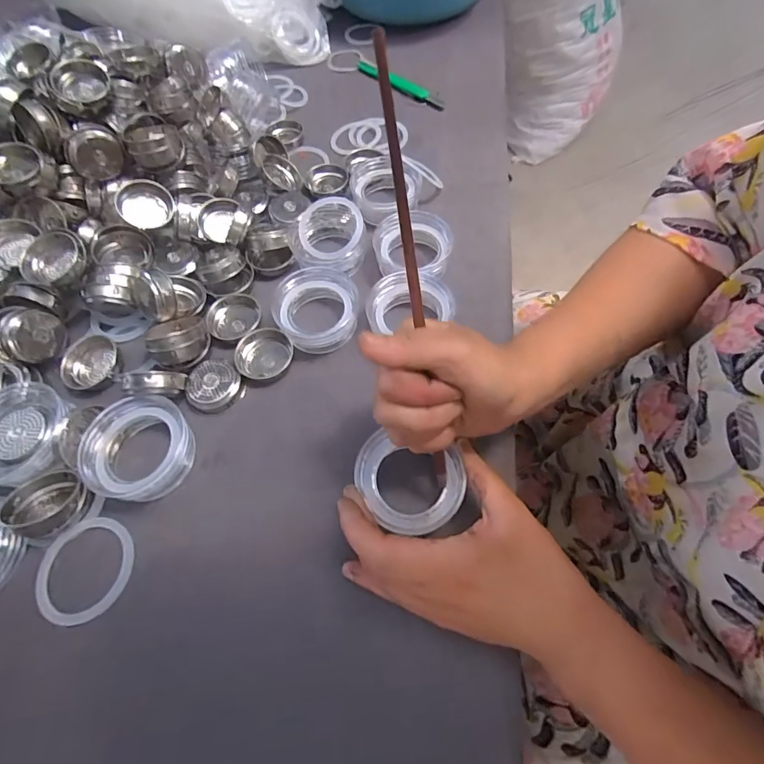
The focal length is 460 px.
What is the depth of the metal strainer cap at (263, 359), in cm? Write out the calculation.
Opposite edges: (233, 355), (294, 355)
True size ≈ 4.8 cm
Size in pixels = 294 - 233 = 61 px
Distance = focal length · true size / size in pixels = 460 · 4.8 / 61 = 36.2 cm
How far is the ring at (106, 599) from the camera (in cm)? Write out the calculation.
Opposite edges: (86, 517), (86, 624)
True size ≈ 6.8 cm
Size in pixels = 624 - 517 = 107 px
Distance = focal length · true size / size in pixels = 460 · 6.8 / 107 = 29.2 cm
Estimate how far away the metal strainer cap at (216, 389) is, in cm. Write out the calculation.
Opposite edges: (185, 386), (242, 386)
True size ≈ 4.4 cm
Size in pixels = 242 - 185 = 57 px
Distance = focal length · true size / size in pixels = 460 · 4.4 / 57 = 35.5 cm
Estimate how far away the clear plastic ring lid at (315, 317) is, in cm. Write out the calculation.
Opposite edges: (271, 311), (358, 311)
True size ≈ 7.3 cm
Size in pixels = 358 - 271 = 87 px
Distance = focal length · true size / size in pixels = 460 · 7.3 / 87 = 38.6 cm
